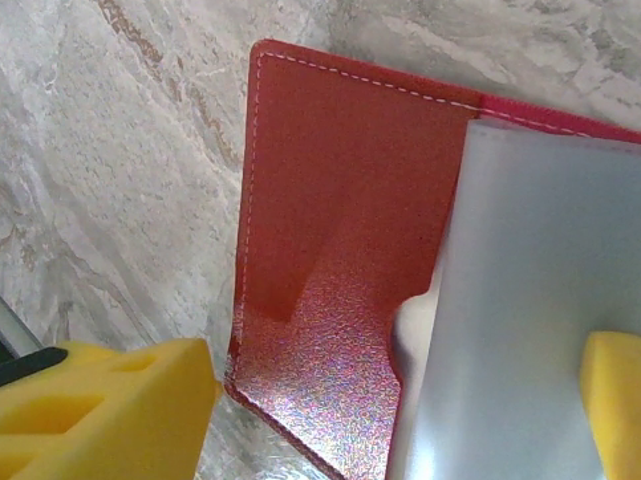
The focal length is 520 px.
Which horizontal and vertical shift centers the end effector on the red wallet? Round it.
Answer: 1 centimeter left / 3 centimeters up
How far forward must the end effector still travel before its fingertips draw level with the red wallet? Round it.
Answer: ~3 centimeters
